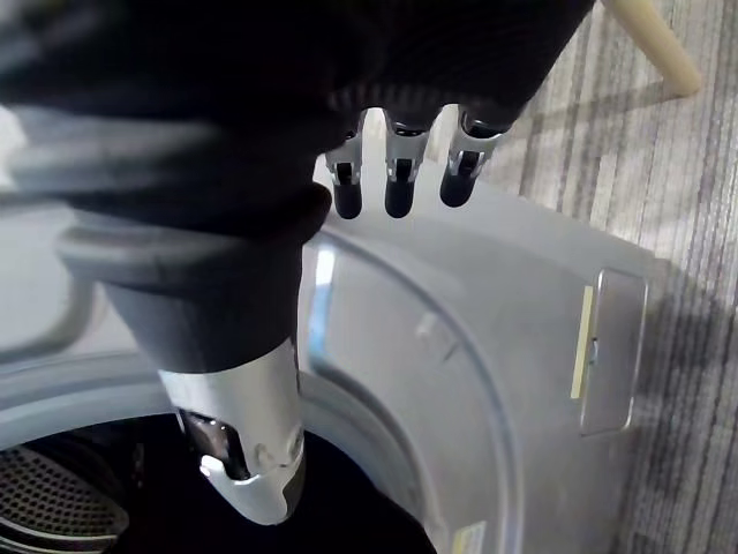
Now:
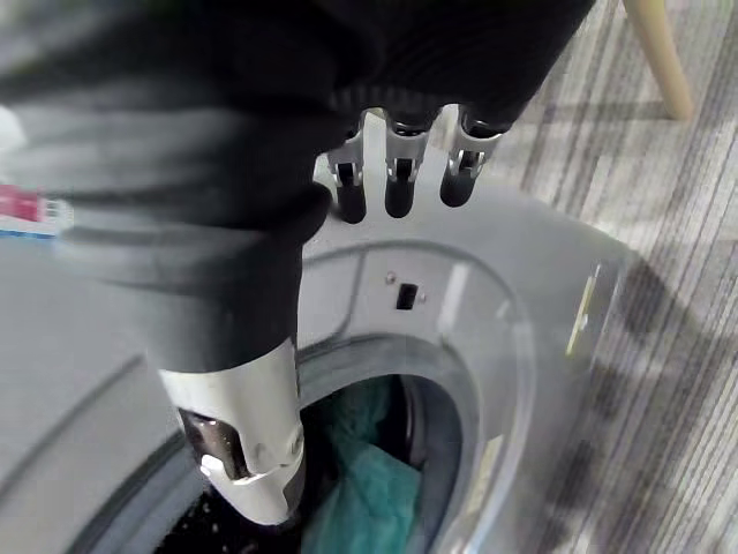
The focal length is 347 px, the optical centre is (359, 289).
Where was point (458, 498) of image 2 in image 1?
out of view
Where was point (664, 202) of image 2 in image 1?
[692, 194]
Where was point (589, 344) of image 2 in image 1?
[617, 385]
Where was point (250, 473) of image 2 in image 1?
on the gripper
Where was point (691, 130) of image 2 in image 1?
[707, 104]
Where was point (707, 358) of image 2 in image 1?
out of view
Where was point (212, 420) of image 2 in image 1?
on the gripper
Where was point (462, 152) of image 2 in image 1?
on the gripper
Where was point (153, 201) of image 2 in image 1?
on the gripper
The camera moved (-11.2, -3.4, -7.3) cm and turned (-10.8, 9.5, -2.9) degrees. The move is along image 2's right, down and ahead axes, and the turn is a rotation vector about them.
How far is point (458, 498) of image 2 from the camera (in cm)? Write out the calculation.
Match in image 1: out of view, so can't triangulate
Depth ≈ 32.8 cm
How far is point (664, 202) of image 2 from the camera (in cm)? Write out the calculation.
Match in image 1: (692, 194)
Lens distortion: small
Corrected for the turn = (692, 194) rotated by (10.8, -9.5, 2.9) degrees = (617, 152)
Parallax in y = 152 − 202 = -50 px
Pixels from centre = 152 − 289 = -137 px
Depth = (focal length × move down − pixels from centre × move ahead) / parallax = (347 × (-3.4) − (-137) × (-7.3)) / (-50) = (-1179.8 − 1000.1) / (-50) = -2179.9 / (-50) = 43.6 cm
